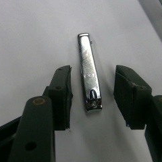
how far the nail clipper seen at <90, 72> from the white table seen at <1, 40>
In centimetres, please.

About 7.2 centimetres

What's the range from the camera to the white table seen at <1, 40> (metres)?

About 0.112 metres

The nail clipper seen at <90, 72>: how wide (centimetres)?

About 1.1 centimetres

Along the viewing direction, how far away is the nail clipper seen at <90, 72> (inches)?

About 4.2 inches

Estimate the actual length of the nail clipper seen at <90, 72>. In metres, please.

About 0.056 metres

